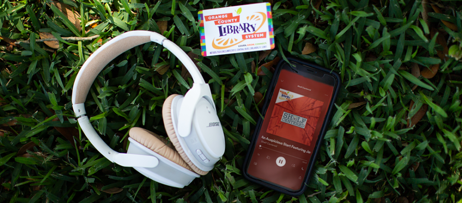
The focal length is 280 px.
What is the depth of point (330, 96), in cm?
33.8
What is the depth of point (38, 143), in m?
0.340
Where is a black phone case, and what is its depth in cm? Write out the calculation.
Position in the image: (317, 142)
Edges: (270, 187), (314, 64)
Size in pixels = √((314 - 270)² + (187 - 64)²) = 131 px
Physical size ≈ 15.8 cm
Depth = focal length × physical size / size in pixels = 280 × 15.8 / 131 = 33.8 cm
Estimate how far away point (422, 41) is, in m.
0.320
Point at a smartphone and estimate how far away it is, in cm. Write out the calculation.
Position in the image: (291, 126)
Edges: (270, 188), (312, 64)
Size in pixels = √((312 - 270)² + (188 - 64)²) = 131 px
Physical size ≈ 15.8 cm
Depth = focal length × physical size / size in pixels = 280 × 15.8 / 131 = 33.8 cm
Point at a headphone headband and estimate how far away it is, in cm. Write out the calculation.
Position in the image: (108, 57)
Edges: (79, 122), (190, 59)
Size in pixels = √((190 - 79)² + (122 - 59)²) = 128 px
Physical size ≈ 13.2 cm
Depth = focal length × physical size / size in pixels = 280 × 13.2 / 128 = 28.9 cm
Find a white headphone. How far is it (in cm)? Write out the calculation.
Position in the image: (177, 121)
Edges: (93, 54), (209, 170)
Size in pixels = √((209 - 93)² + (170 - 54)²) = 164 px
Physical size ≈ 17.0 cm
Depth = focal length × physical size / size in pixels = 280 × 17.0 / 164 = 29.0 cm
